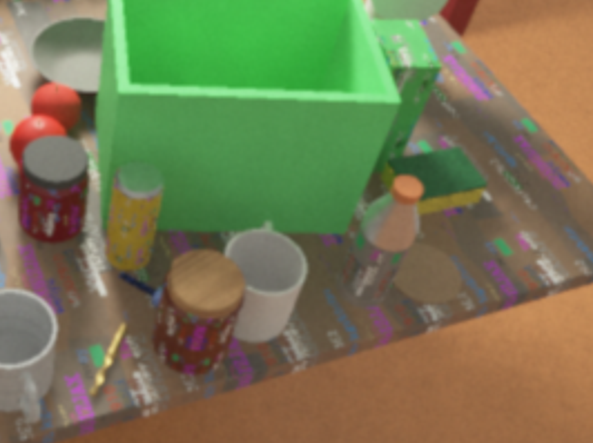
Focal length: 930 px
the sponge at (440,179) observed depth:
121.9cm
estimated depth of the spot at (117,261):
103.7cm
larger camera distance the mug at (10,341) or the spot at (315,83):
the spot at (315,83)
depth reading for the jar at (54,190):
98.1cm
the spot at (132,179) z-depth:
96.5cm
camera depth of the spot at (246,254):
104.9cm
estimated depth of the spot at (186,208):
107.9cm
